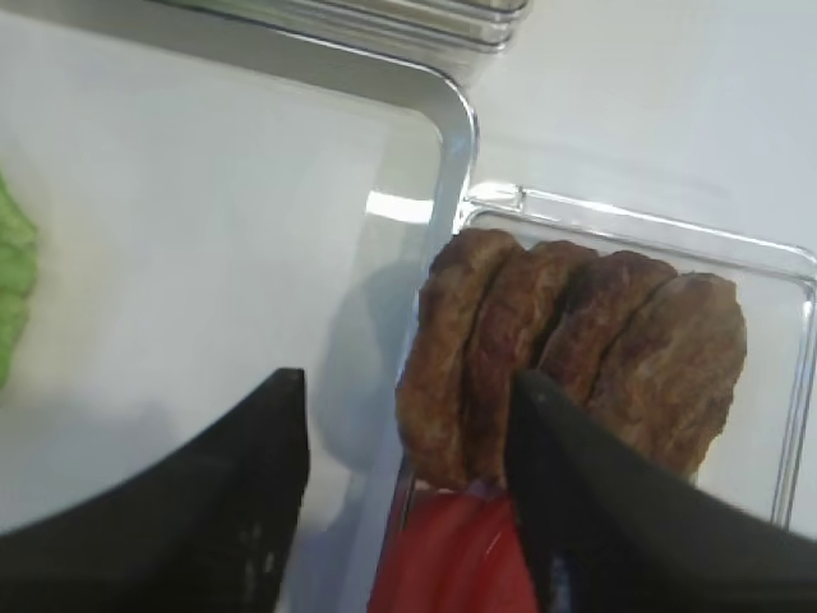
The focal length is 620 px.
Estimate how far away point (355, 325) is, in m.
0.258
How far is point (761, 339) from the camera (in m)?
0.274
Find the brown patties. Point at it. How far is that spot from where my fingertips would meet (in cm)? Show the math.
Where the fingertips would meet: at (409, 414), depth ≈ 12.2 cm
Brown patties: at (575, 346), depth ≈ 19.7 cm
Forward = object depth - fingertip depth = 19.7 - 12.2 = 7.5 cm
Right of the fingertips ≈ 5.2 cm
Down from the fingertips ≈ -0.6 cm
Distance = sqrt(forward^2 + right^2 + down^2) = sqrt(7.5^2 + 5.2^2 + (-0.6)^2) = 9.1 cm
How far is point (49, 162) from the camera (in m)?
0.254
